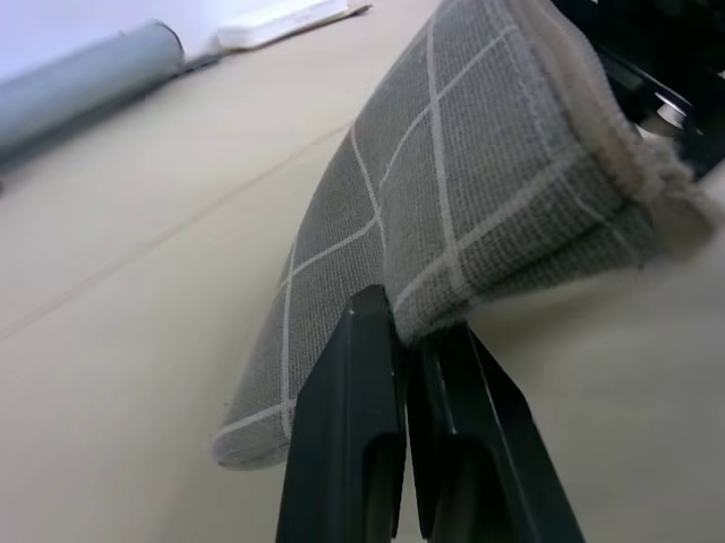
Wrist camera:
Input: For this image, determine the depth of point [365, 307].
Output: 7.2cm
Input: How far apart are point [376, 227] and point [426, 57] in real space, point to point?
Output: 4.3cm
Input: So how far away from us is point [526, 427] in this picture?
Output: 6.1cm
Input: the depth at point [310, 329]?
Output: 11.1cm
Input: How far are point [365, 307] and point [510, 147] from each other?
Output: 3.2cm
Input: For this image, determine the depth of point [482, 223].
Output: 6.3cm
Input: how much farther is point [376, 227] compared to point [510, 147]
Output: 4.9cm
